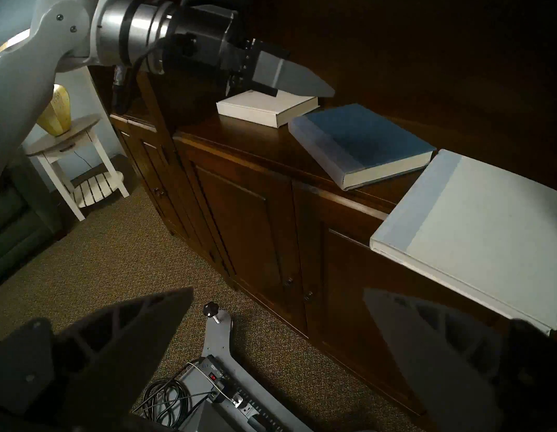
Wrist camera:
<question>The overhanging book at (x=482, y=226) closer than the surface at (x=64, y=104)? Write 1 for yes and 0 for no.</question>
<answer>1</answer>
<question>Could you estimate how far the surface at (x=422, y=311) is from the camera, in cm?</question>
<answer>8.1 centimetres</answer>
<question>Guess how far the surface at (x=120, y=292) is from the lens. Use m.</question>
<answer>1.236 metres</answer>
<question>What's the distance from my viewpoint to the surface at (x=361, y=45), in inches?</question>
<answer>19.5 inches</answer>
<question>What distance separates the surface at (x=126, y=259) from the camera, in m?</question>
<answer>1.415 metres</answer>
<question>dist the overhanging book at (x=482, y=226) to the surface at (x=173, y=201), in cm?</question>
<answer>100.1 centimetres</answer>
